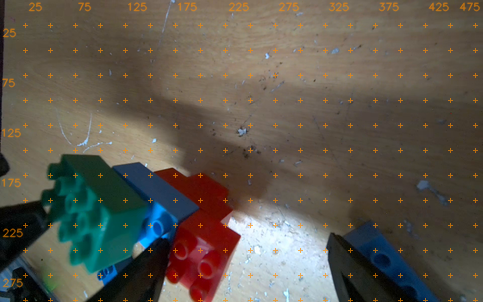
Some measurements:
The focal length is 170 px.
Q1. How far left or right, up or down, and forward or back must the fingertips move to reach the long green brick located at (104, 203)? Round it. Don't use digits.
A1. Left seven centimetres, up three centimetres and back zero centimetres.

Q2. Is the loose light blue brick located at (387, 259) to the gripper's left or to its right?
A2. Right.

